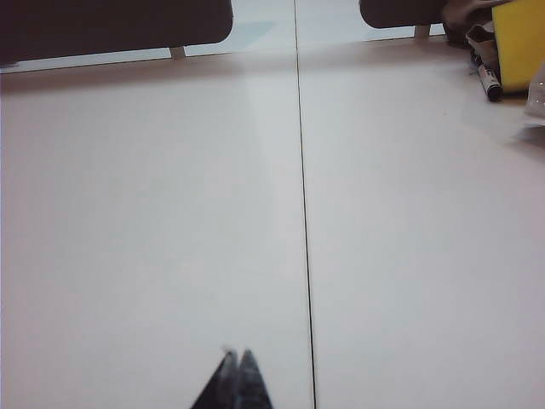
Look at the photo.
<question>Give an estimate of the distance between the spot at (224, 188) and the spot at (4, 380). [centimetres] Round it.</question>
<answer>20</answer>
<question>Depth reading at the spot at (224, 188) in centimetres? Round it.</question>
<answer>35</answer>
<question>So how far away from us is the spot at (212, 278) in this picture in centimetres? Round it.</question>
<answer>27</answer>
